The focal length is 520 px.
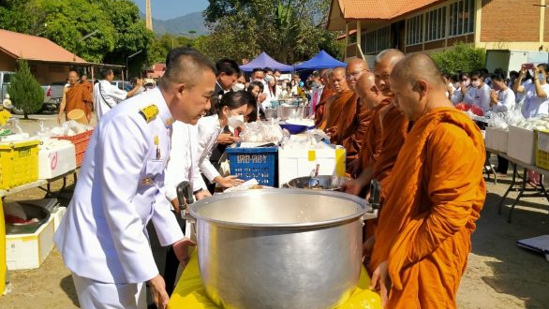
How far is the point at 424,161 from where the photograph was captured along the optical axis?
2.17m

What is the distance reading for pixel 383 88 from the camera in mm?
3389

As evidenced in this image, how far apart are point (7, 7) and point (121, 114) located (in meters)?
38.4

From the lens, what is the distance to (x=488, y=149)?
7.04 m

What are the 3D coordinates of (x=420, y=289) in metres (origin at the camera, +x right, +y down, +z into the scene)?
(0.62, 0.58, 2.22)

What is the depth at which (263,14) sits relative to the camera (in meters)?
36.3

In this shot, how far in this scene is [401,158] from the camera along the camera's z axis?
7.56ft

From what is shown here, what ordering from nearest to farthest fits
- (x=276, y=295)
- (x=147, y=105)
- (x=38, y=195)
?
(x=276, y=295) → (x=147, y=105) → (x=38, y=195)

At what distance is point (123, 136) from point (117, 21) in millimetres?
51207

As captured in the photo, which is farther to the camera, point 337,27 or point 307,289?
point 337,27

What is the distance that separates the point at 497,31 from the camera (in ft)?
76.0

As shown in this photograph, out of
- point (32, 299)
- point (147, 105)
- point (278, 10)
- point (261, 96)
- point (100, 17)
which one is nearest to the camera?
point (147, 105)

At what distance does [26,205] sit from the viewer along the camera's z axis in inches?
214

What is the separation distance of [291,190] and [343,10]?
30.5 m

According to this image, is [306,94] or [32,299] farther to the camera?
[306,94]

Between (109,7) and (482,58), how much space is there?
38.1 metres

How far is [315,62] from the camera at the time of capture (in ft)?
66.9

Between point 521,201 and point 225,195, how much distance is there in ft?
20.8

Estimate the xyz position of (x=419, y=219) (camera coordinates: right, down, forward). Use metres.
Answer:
(0.61, 0.27, 2.17)

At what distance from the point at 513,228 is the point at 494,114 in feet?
8.01

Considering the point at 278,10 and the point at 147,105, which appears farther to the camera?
the point at 278,10

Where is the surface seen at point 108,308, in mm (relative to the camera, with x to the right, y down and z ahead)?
(-634, 588, 1983)

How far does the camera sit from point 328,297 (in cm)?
159
